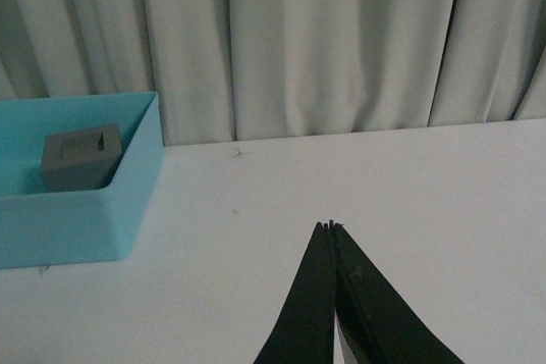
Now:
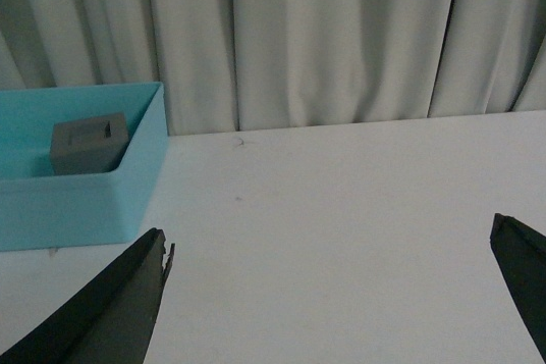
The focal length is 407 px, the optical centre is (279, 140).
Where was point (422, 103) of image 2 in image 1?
[422, 112]
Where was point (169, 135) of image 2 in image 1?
[164, 145]
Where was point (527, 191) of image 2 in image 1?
[530, 203]
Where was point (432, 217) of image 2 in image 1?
[434, 232]
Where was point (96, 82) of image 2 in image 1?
[89, 91]
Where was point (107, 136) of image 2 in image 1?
[100, 148]
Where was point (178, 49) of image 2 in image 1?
[174, 58]
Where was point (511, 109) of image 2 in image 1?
[512, 118]
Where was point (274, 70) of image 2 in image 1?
[272, 79]
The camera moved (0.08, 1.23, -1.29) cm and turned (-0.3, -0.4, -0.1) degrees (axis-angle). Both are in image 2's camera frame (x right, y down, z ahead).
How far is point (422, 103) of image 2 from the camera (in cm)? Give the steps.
Match in image 1: (422, 112)
Lens distortion: small
With the camera's turn undone = (422, 112) rotated by (0.3, 0.4, 0.1) degrees = (425, 110)
Parallax in y = 110 - 103 = 7 px, too small to triangulate
Estimated depth ≈ 66.8 cm
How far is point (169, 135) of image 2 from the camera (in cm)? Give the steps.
Match in image 1: (164, 145)
Lens distortion: small
With the camera's turn undone = (164, 145) rotated by (0.3, 0.4, 0.1) degrees = (167, 143)
Parallax in y = 143 - 135 = 8 px, too small to triangulate
Estimated depth ≈ 65.3 cm
